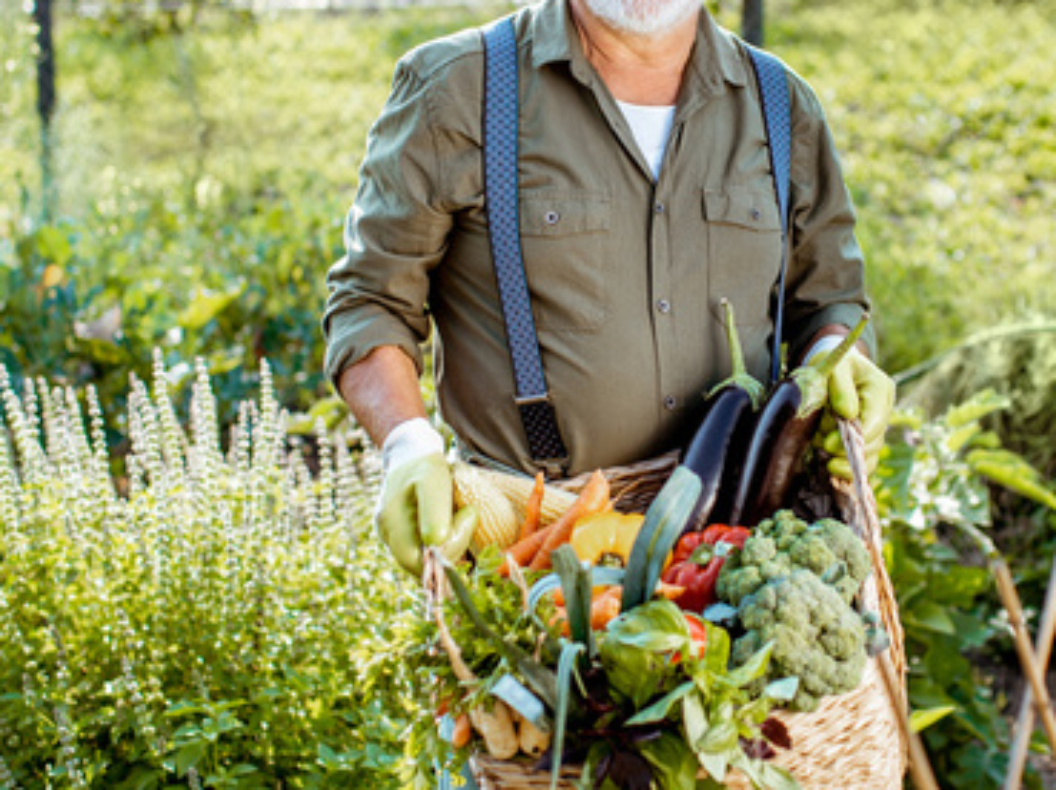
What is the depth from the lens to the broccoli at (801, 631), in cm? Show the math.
Opposite edges: (748, 595), (854, 688)
Actual size across the view ≈ 14.3 cm
Size in pixels = √((854 − 748)² + (688 − 595)²) = 141 px
Focal length ≈ 1460 px
Distance from the camera = focal length × actual size ÷ size in pixels = 1460 × 14.3 ÷ 141 = 148.1 cm
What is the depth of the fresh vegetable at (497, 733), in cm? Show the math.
Opposite edges: (481, 706), (508, 759)
Actual size across the view ≈ 6.0 cm
Size in pixels = √((508 − 481)² + (759 − 706)²) = 59 px
Distance from the camera = focal length × actual size ÷ size in pixels = 1460 × 6.0 ÷ 59 = 148.5 cm
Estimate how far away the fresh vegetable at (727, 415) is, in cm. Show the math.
Opposite edges: (737, 333), (687, 529)
Actual size across the view ≈ 27.2 cm
Size in pixels = √((737 − 687)² + (529 − 333)²) = 202 px
Distance from the camera = focal length × actual size ÷ size in pixels = 1460 × 27.2 ÷ 202 = 196.6 cm
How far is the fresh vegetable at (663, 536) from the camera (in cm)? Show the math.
Opposite edges: (691, 469), (622, 612)
Actual size across the view ≈ 17.3 cm
Size in pixels = √((691 − 622)² + (612 − 469)²) = 159 px
Distance from the camera = focal length × actual size ÷ size in pixels = 1460 × 17.3 ÷ 159 = 158.9 cm
